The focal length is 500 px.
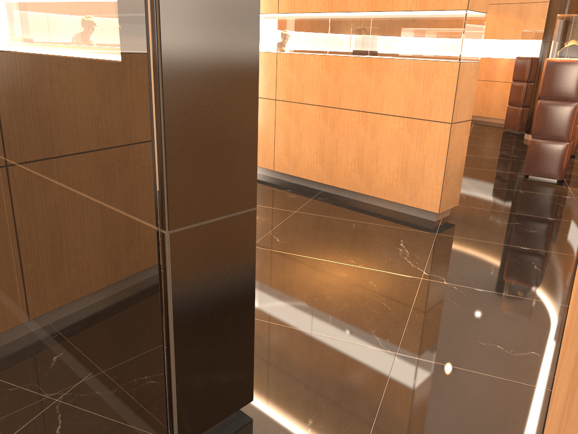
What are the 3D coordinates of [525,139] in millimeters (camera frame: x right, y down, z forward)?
(4562, -1495, 9644)

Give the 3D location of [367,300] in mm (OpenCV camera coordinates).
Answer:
(504, 533, 3202)

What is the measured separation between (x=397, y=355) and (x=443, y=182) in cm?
234

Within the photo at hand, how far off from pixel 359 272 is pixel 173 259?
2147 millimetres

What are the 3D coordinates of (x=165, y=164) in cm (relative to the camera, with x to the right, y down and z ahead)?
(-38, -16, 155)

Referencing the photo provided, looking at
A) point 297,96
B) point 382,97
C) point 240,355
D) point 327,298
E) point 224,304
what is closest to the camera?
point 224,304

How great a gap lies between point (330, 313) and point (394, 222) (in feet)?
6.21

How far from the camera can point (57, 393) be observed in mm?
1410

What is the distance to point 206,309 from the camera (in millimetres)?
1828

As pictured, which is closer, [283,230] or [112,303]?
[112,303]

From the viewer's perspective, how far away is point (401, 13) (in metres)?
4.48

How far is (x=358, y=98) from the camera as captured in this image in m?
4.97

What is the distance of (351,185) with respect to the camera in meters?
5.26

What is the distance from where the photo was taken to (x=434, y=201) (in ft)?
15.2

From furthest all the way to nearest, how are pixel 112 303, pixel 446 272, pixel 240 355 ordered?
pixel 446 272 > pixel 240 355 > pixel 112 303

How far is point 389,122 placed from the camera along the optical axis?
4.79 m

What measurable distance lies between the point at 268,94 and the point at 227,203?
13.9ft

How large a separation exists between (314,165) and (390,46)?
4.97 feet

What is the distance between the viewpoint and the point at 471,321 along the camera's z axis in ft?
9.84

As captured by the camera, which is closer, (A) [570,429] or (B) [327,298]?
(A) [570,429]

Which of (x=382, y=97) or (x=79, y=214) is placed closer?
(x=79, y=214)

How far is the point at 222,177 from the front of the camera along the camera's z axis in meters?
1.73

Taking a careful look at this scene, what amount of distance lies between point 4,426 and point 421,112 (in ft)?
13.4
